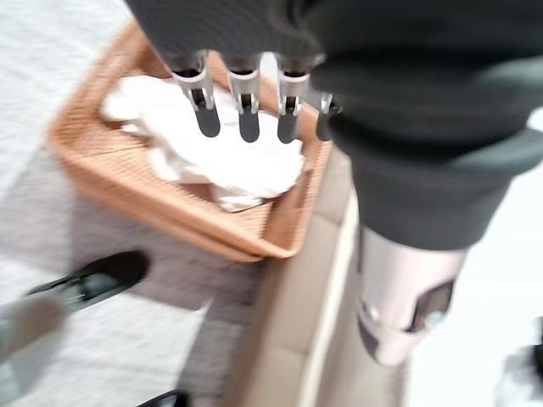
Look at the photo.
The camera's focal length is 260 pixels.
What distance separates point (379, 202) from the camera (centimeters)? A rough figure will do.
7 cm
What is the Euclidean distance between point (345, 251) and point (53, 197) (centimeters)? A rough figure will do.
54 cm
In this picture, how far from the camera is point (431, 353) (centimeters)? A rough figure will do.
31 cm
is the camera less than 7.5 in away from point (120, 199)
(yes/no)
No
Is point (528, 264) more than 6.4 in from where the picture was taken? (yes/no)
Yes
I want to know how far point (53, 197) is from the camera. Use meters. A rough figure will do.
0.48 m
